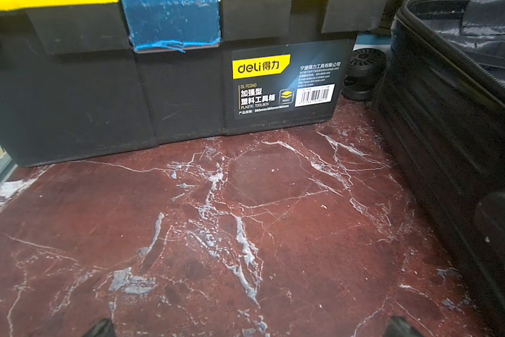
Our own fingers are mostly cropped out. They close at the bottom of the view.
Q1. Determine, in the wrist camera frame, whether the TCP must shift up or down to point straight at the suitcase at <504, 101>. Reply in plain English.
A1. From the wrist cam's viewpoint, getting the tool on the suitcase at <504, 101> means going up.

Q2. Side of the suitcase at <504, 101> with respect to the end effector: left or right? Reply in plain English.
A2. To bring the tool in line with the suitcase at <504, 101>, nudge it right.

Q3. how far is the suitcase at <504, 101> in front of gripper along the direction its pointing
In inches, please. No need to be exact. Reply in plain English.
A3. The forward offset of the suitcase at <504, 101> from the gripper's fingertips along the gripper's pointing direction is 4 inches.

